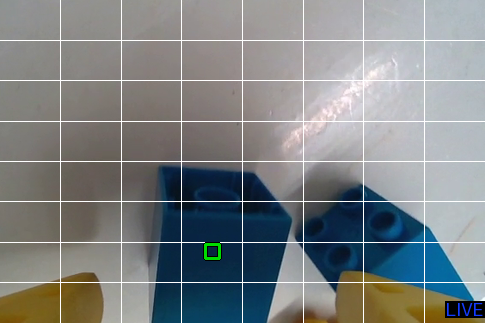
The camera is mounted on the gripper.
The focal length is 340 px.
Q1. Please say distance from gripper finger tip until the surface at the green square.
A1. 1.8 cm

